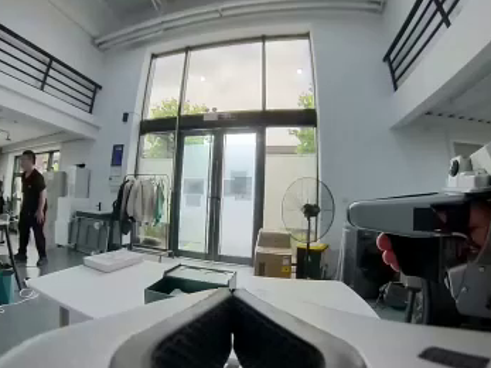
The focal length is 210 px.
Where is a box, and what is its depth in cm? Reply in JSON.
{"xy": [275, 245], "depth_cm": 310.5}
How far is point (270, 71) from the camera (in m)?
3.91
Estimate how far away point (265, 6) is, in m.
3.45
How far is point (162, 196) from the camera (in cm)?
367.1
